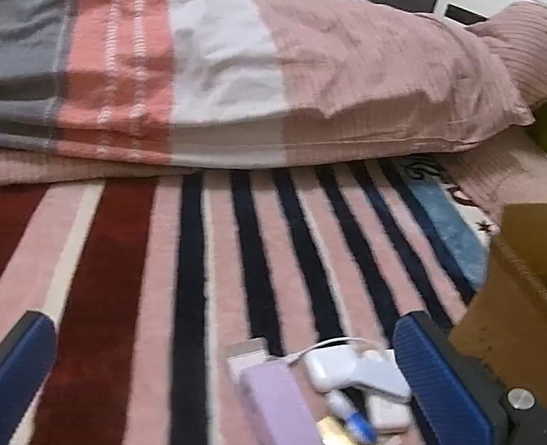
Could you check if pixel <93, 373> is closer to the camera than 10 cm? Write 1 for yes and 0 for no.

0

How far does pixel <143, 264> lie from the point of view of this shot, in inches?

Close to 16.0 in.

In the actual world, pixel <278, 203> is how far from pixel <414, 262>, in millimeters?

Estimated: 199 mm.

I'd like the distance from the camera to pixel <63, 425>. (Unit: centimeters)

Close to 24.5 cm.

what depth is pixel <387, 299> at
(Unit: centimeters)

Estimated at 43.1 cm.

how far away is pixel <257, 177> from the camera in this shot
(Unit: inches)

23.4 in, roughly.

